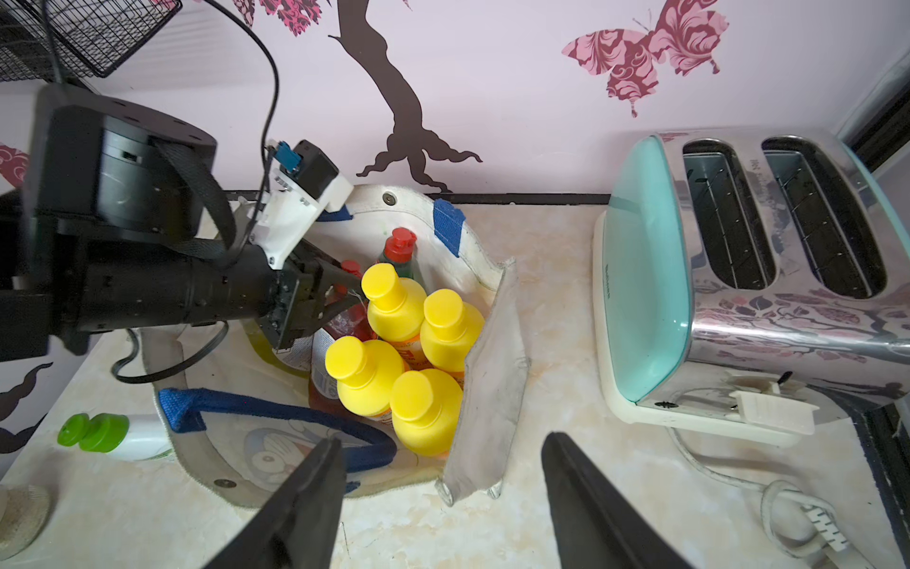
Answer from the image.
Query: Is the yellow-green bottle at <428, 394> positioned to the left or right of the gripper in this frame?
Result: left
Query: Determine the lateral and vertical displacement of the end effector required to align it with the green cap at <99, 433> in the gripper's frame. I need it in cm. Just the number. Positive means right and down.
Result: -31.4, 16.3
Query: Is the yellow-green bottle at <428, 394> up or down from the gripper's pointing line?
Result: down
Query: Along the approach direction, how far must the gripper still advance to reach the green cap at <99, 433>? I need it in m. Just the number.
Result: 0.133
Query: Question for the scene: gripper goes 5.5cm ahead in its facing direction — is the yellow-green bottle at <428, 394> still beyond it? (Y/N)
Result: Y
